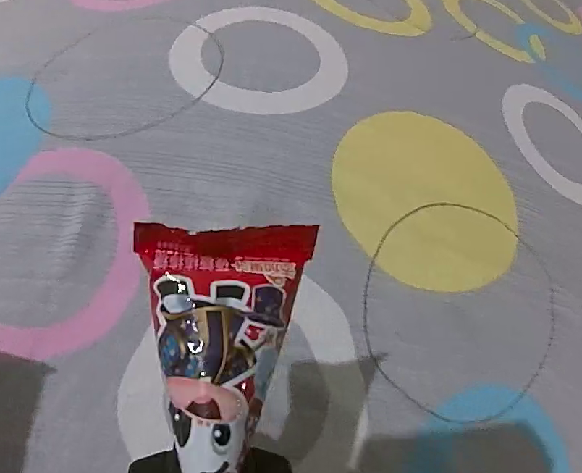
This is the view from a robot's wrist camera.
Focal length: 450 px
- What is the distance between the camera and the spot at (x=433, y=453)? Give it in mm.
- around 165 millimeters
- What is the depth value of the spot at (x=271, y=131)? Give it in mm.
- around 226 millimeters
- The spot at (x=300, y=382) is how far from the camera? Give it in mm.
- around 169 millimeters
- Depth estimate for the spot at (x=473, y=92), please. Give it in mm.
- around 280 millimeters
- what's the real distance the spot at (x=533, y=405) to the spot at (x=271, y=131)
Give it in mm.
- around 188 millimeters
